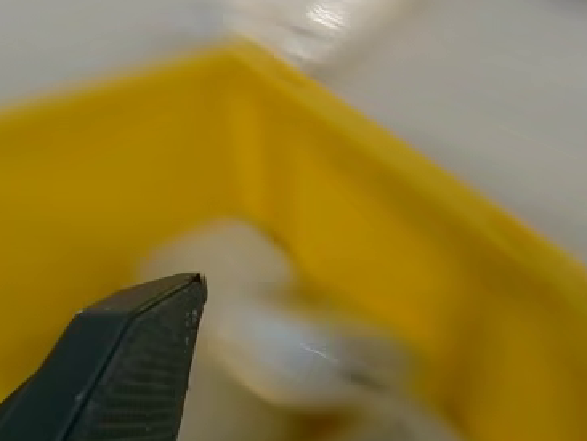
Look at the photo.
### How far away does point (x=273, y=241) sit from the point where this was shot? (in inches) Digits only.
9.0

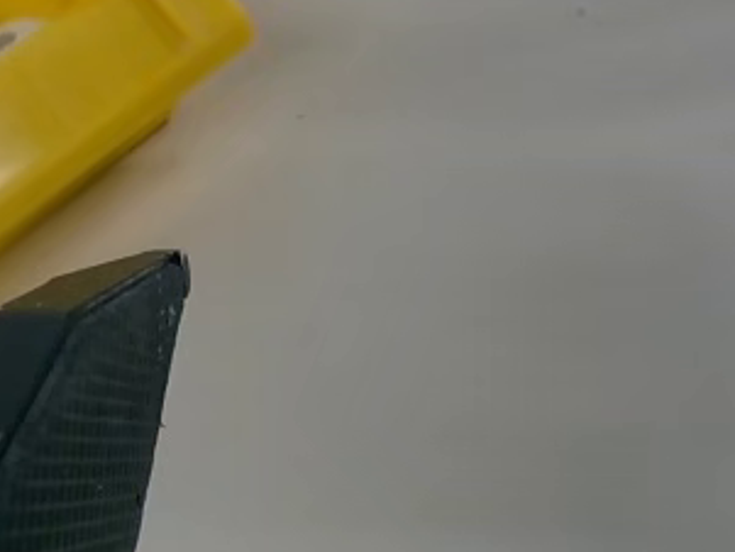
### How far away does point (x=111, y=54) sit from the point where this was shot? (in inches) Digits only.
8.4

